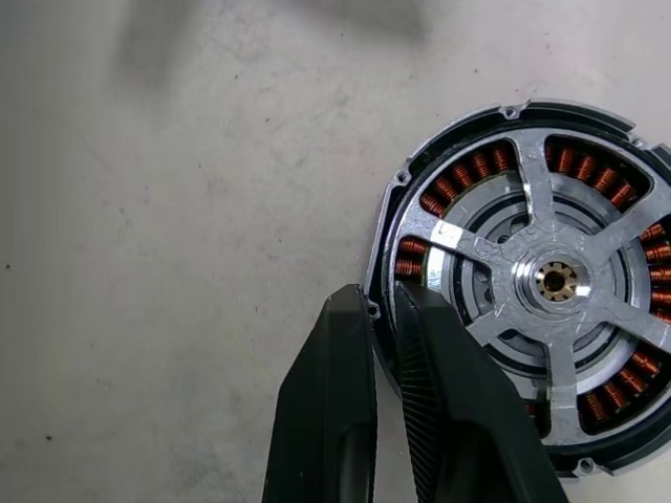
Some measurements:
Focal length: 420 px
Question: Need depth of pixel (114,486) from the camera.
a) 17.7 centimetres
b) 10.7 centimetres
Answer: b) 10.7 centimetres

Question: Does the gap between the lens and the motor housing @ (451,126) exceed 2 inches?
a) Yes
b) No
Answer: a) Yes

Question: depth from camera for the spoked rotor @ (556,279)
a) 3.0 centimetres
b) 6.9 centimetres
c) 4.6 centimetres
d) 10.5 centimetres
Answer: d) 10.5 centimetres

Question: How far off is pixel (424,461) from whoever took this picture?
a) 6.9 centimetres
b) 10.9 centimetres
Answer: a) 6.9 centimetres

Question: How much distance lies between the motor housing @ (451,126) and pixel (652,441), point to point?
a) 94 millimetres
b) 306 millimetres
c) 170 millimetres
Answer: a) 94 millimetres

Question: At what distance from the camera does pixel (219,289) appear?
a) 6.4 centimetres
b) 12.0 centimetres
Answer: b) 12.0 centimetres

